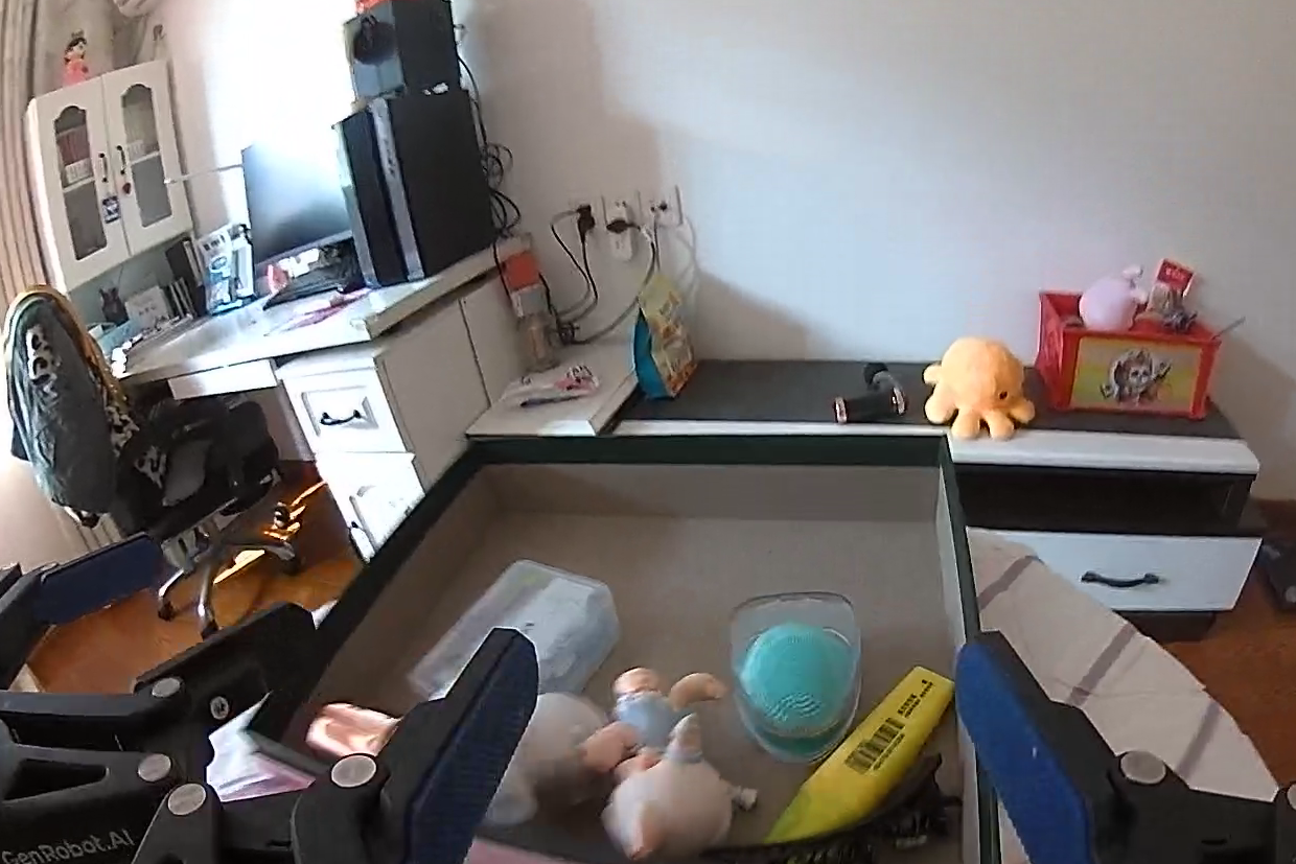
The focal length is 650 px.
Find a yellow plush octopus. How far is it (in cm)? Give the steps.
Location: (980, 384)
Opposite edges: (978, 336), (978, 438)
Apparent span = 438 - 336 = 102 px
True span ≈ 17.0 cm
Distance = focal length * true span / apparent span = 650 * 17.0 / 102 = 108.3 cm
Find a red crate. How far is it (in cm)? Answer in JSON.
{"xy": [1127, 364], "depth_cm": 98.8}
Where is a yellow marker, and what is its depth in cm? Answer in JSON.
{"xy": [865, 750], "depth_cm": 21.4}
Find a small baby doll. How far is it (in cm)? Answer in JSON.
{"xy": [676, 754], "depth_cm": 18.6}
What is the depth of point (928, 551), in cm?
32.9
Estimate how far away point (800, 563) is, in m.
0.332
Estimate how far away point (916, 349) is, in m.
1.283
